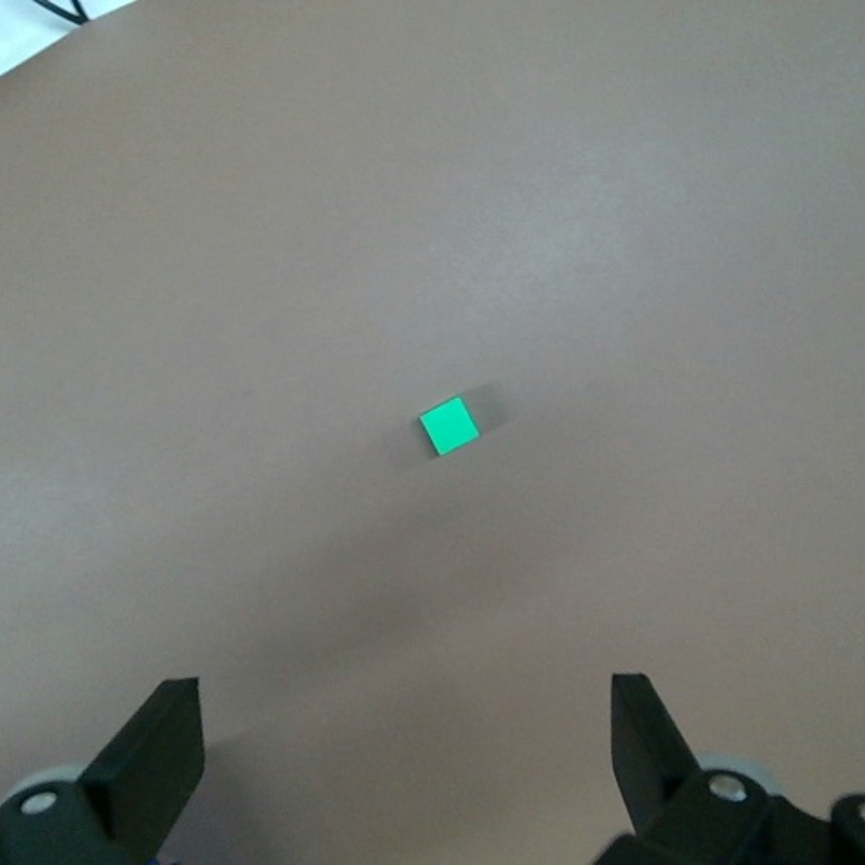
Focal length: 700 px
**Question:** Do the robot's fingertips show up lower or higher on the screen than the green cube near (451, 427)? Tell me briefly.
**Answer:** The robot's fingertips are lower in the frame.

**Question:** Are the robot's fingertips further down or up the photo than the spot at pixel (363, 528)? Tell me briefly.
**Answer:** In the photo, the robot's fingertips appear further down.

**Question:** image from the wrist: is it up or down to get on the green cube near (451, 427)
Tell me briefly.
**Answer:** Should be up.

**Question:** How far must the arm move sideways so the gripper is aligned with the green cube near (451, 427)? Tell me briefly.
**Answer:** Looks like 1.3 cm to the right.

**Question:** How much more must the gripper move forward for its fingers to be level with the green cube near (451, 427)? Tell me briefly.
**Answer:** About 39.1 cm.

